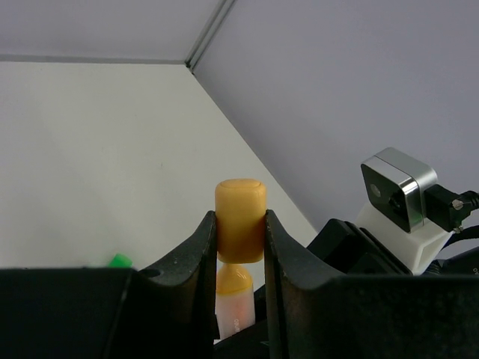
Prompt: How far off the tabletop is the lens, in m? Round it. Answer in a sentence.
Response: The camera is at 0.43m.

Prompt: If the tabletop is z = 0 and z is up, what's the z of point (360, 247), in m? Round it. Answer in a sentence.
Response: Its height is 0.33m.

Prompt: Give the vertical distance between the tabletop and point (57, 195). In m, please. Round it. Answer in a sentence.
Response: Its height is 0.00m.

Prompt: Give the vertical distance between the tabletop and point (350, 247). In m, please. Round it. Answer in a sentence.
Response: It's 0.33m up.

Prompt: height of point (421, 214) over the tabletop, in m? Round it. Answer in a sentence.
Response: Its height is 0.37m.

